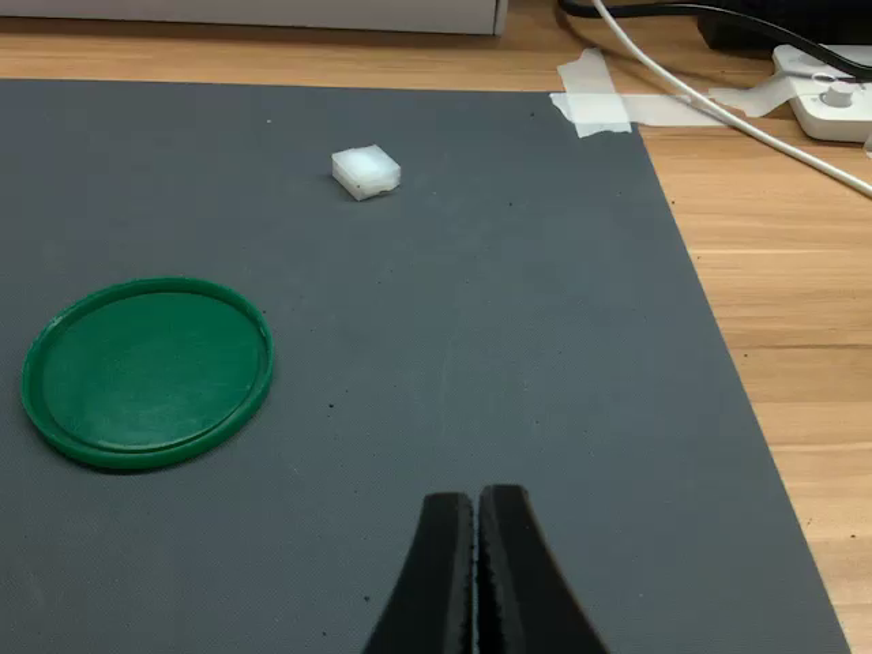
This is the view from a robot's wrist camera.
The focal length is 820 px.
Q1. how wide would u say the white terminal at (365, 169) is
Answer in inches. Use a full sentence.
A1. The white terminal at (365, 169) is approximately 1.1 in in width.

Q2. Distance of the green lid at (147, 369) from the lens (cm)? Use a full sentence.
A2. In camera coordinates, the green lid at (147, 369) has a depth of 29.5 cm.

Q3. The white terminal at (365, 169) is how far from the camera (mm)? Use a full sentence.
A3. The estimated depth of the white terminal at (365, 169) from the camera is 373 mm.

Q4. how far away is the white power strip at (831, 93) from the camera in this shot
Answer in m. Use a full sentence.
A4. Looking through the camera, the white power strip at (831, 93) is about 0.434 m away.

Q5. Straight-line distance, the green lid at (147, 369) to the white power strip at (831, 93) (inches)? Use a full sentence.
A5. A straight line from the green lid at (147, 369) to the white power strip at (831, 93) would be 14.3 in long.

